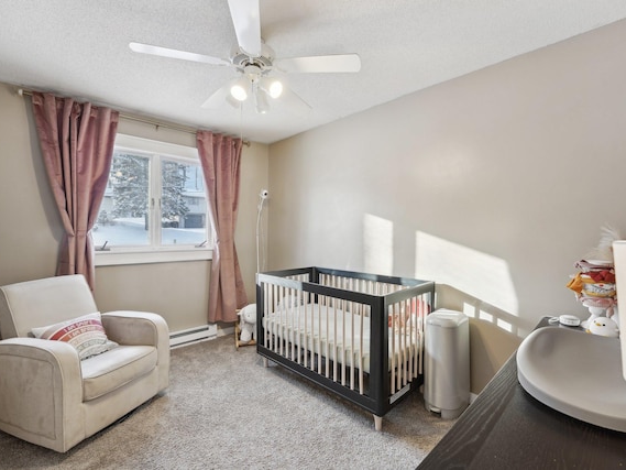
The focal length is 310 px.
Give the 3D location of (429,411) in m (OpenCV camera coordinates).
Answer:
(0.80, 1.20, 2.07)

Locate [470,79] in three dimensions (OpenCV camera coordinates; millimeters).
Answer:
(1107, -1089, 2130)

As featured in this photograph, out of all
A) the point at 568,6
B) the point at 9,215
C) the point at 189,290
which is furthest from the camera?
the point at 189,290

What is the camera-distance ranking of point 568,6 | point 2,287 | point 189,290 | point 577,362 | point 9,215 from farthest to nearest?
point 189,290, point 9,215, point 2,287, point 568,6, point 577,362

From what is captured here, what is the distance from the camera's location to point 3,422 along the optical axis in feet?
5.93

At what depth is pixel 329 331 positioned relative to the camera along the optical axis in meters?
2.22

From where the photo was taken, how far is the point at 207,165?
3.35 m

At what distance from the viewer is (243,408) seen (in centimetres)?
213

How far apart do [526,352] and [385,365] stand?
110 cm

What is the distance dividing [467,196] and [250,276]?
2.68m

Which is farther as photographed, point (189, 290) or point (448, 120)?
point (189, 290)

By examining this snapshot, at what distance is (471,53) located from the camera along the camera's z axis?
6.24ft

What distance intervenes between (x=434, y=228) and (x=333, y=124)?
1509 mm

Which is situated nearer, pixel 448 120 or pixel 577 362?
pixel 577 362

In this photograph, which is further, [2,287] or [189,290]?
[189,290]

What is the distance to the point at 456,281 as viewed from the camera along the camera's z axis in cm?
223

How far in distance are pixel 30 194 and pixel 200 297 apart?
1730 mm

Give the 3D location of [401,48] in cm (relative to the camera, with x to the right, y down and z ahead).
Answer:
(54, -114, 186)

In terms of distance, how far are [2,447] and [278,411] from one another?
156cm

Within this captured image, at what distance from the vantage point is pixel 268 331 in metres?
2.67

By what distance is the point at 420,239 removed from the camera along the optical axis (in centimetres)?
243

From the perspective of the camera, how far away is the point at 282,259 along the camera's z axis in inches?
150

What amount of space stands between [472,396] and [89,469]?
2333 millimetres
